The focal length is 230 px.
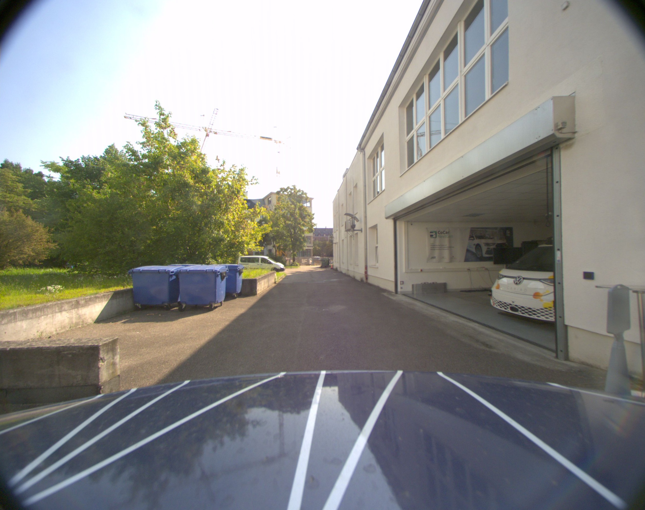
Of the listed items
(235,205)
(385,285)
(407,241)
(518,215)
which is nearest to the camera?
(518,215)

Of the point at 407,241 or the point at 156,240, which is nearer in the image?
the point at 407,241

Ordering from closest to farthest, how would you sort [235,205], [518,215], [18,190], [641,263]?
[641,263], [518,215], [235,205], [18,190]

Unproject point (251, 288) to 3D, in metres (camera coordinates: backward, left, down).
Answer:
(-9.45, 3.00, 1.31)

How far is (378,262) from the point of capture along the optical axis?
38.4 feet

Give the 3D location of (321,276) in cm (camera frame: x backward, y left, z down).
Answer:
(-2056, 24, 170)

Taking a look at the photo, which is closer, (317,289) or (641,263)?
(641,263)

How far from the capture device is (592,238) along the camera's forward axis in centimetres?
292

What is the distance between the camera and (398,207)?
820cm

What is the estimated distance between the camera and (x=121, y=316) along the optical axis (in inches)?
250

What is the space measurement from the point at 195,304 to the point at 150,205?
843 centimetres

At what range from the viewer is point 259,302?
8.68 metres

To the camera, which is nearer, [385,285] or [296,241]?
[385,285]

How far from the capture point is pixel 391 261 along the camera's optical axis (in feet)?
32.6

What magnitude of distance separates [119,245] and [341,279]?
42.4 feet

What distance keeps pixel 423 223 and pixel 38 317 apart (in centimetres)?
1097

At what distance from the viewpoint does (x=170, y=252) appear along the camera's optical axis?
34.4ft

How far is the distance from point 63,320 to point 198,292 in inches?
103

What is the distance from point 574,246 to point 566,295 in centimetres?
71

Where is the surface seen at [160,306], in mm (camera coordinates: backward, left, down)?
(-6645, 4790, 1432)

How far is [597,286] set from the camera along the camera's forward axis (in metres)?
2.87

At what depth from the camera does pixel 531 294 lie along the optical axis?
4.82m

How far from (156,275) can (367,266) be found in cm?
1053
